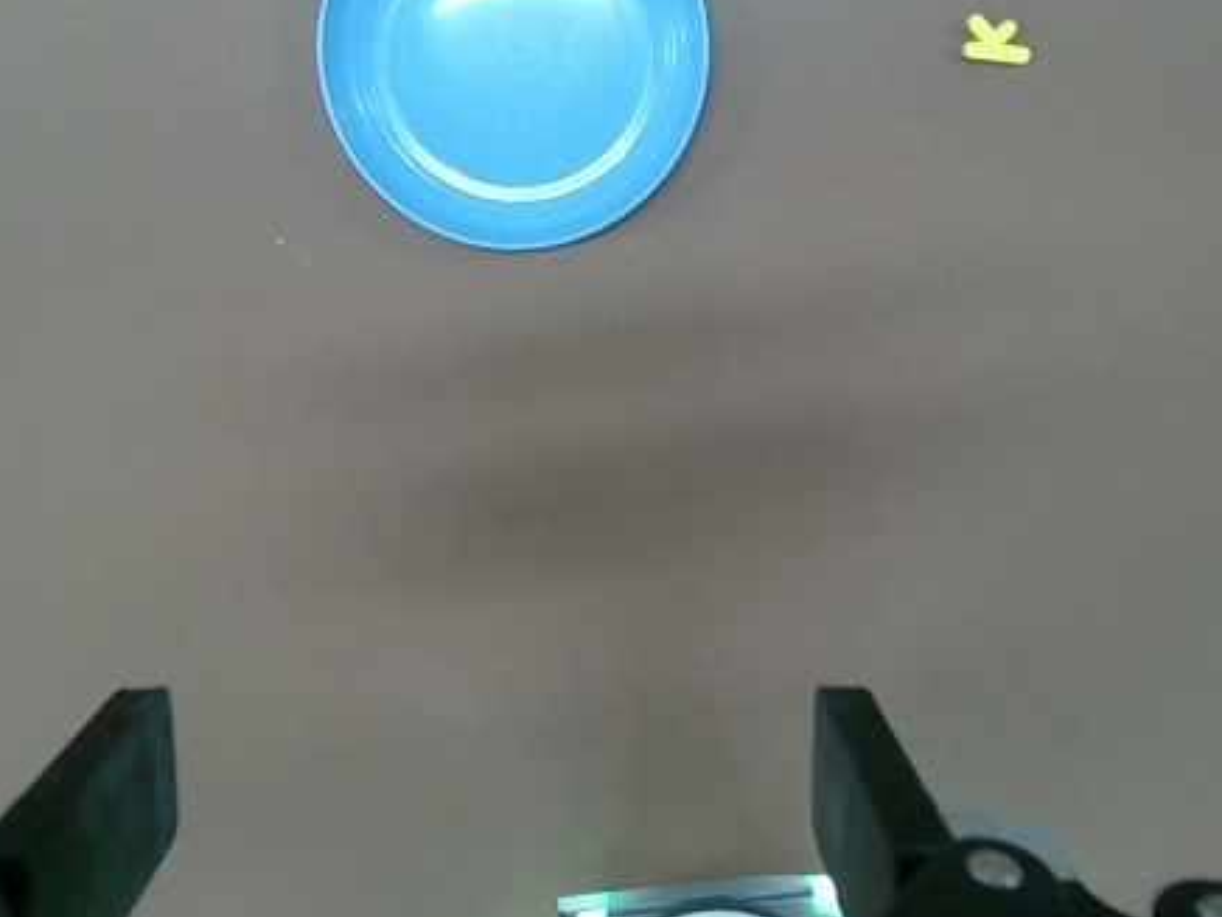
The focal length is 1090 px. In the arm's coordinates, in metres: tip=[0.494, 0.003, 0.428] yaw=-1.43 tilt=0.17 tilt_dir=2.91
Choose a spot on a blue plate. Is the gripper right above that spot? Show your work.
Blue plate: at (511, 7)
Where the gripper would land: (596, 222)
Offset right in the image ~ -0.043 m
Offset up in the image ~ 0.109 m
Image right, in the arm's axes = (cos(yaw), sin(yaw)) = (cos(-1.43), sin(-1.43)) = (0.140, -0.990)
Image up, in the arm's axes = (-sin(yaw), cos(yaw)) = (0.990, 0.140)
Move = offset right * image right + offset up * image up = -0.043 * (0.140, -0.990) + 0.109 * (0.990, 0.140) = (0.102, 0.058) m
Goal = tip + move = (0.494, 0.003) + (0.102, 0.058) = (0.596, 0.061) m
Distance to move = sqrt(0.102**2 + 0.058**2) = 0.117 m
Lined up (within 0.02 m)? 0.117 >= 0.02, so no
